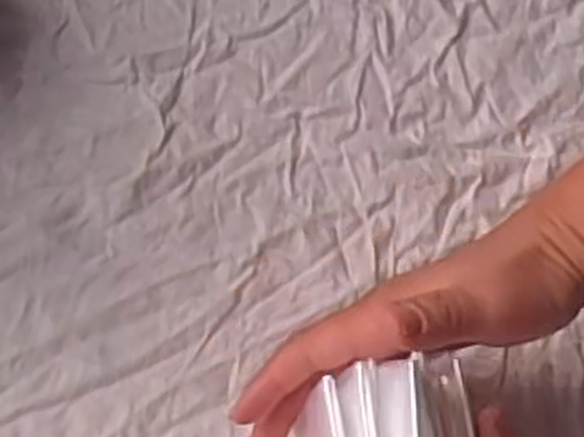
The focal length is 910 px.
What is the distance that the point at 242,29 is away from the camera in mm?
494

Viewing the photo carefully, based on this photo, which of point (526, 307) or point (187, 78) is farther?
point (187, 78)

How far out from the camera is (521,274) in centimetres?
33.5

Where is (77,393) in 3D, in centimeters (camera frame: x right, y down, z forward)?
(-10.1, 8.3, 42.3)

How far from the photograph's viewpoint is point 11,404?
0.420m

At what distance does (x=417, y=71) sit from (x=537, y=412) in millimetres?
183

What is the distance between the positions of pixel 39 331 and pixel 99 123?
0.371 ft

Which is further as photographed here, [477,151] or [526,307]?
[477,151]

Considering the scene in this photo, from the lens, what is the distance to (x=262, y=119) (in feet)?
1.569

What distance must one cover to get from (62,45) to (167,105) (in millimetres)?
67

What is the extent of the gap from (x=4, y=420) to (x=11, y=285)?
0.065 meters

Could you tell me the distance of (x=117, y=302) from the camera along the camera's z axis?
17.30 inches

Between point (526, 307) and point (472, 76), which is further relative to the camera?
point (472, 76)

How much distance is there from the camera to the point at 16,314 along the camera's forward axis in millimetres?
434

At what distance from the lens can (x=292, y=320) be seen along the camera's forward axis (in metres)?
0.447

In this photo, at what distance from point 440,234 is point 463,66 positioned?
96mm

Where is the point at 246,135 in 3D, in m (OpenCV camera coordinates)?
(-0.024, -0.043, 0.474)

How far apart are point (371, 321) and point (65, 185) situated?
18.3 centimetres

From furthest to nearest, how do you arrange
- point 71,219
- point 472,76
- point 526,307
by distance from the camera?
point 472,76 > point 71,219 > point 526,307

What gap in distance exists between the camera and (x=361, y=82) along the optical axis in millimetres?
490

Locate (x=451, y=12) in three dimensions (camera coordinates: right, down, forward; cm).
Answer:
(8.6, -11.3, 51.0)

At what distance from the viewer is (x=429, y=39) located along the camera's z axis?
0.506 meters

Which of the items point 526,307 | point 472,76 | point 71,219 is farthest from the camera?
point 472,76
